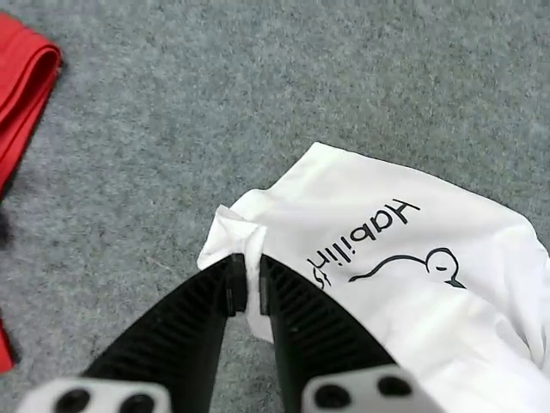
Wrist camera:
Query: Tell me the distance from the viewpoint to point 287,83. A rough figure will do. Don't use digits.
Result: Twenty-five centimetres.
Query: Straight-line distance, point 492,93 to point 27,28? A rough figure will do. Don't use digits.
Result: Thirty centimetres.
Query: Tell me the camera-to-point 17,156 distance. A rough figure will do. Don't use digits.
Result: Twenty-two centimetres.
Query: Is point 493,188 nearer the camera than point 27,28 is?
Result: No.
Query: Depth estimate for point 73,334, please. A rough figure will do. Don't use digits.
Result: Twenty-three centimetres.
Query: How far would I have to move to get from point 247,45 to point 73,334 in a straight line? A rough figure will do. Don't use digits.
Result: Twenty centimetres.
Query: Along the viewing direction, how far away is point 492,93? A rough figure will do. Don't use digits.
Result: Twenty-eight centimetres.
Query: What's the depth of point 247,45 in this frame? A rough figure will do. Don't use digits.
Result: Twenty-five centimetres.
